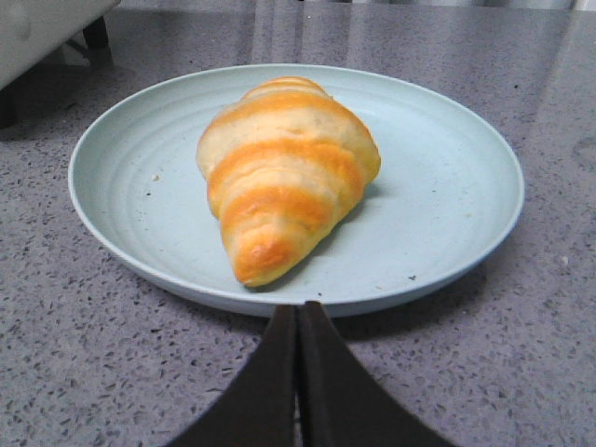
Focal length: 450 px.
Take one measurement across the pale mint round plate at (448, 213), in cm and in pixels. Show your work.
Actual size: about 18.5 cm
Edges: (68, 187), (524, 193)
Size in the image = sqrt((524 - 68)^2 + (193 - 187)^2) = 456 px
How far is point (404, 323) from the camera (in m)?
0.169
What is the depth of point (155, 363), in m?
0.154
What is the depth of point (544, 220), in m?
0.221
